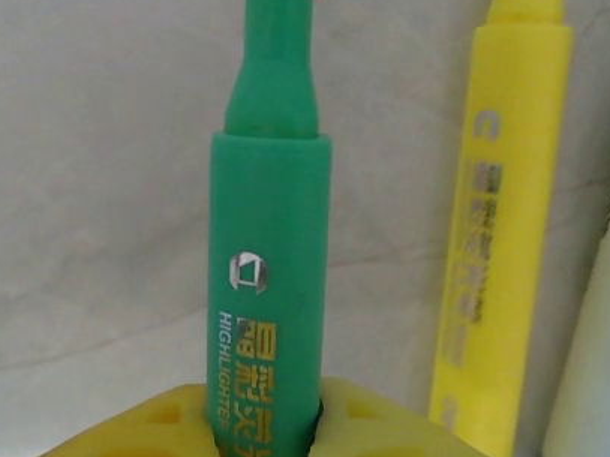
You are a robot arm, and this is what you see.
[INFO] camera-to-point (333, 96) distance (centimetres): 10.4
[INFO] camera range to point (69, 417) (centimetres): 11.7
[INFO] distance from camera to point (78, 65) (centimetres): 10.0
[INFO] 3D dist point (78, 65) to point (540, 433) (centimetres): 11.4
